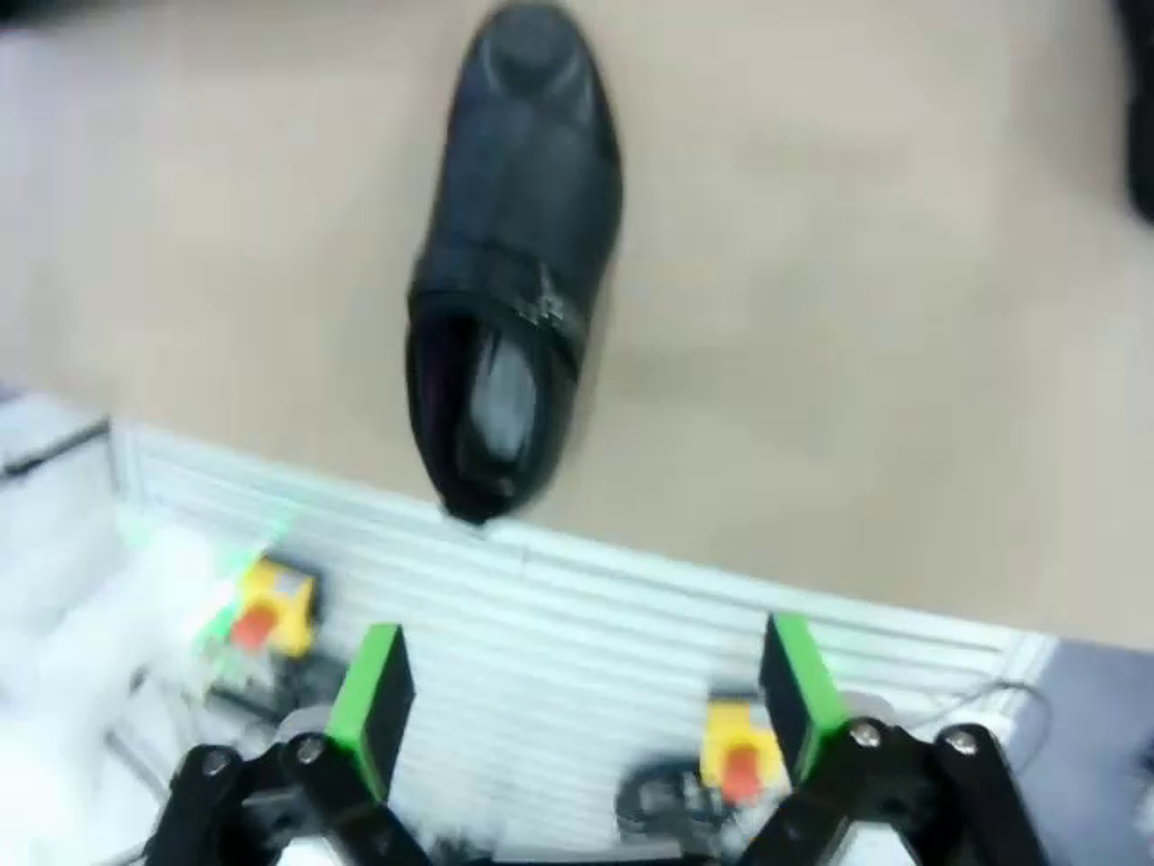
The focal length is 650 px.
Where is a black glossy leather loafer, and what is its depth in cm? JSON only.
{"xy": [527, 211], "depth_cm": 28.6}
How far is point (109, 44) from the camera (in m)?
0.34
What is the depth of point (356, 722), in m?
0.10
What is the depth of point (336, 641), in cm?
69.0
